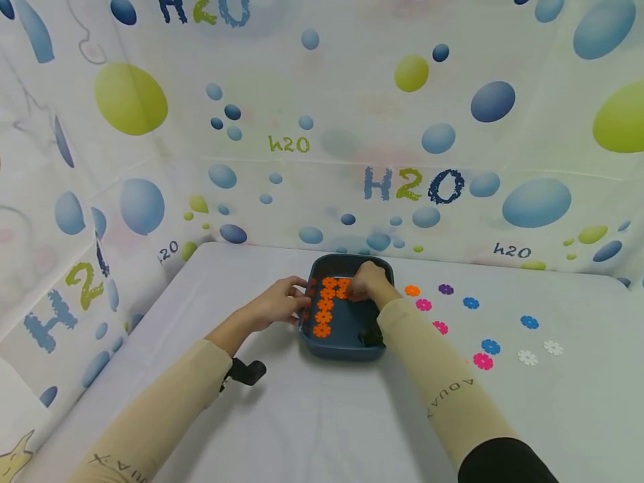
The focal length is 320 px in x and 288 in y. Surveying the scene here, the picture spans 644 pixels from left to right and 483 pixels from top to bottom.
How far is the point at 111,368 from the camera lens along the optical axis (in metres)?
0.544

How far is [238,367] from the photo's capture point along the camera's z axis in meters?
0.455

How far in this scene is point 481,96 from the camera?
509 mm

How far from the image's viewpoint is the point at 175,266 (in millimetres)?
775

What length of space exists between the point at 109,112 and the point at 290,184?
333 mm

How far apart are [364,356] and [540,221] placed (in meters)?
0.480

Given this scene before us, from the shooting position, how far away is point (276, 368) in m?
0.540

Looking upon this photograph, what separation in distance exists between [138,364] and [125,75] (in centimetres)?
53.9

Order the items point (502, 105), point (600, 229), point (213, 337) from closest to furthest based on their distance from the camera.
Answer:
point (213, 337)
point (502, 105)
point (600, 229)

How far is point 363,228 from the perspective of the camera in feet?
2.415

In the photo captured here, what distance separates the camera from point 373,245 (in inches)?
30.15

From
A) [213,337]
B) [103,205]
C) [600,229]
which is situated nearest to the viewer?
[213,337]

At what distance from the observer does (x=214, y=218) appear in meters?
0.775

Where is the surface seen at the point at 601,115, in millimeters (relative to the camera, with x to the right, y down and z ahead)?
(458, -228, 497)

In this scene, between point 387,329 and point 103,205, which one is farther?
point 103,205

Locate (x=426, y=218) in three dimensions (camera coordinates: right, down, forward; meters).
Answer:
(0.232, -0.055, 0.696)

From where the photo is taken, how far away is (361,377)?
526 millimetres

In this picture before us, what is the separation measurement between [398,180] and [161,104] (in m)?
0.472

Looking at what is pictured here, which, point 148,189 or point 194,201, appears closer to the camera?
point 148,189

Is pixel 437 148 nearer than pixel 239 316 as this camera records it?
No

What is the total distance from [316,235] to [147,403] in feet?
1.605

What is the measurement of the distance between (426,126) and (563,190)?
308 millimetres

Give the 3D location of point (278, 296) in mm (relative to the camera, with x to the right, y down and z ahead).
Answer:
(-68, 96, 510)
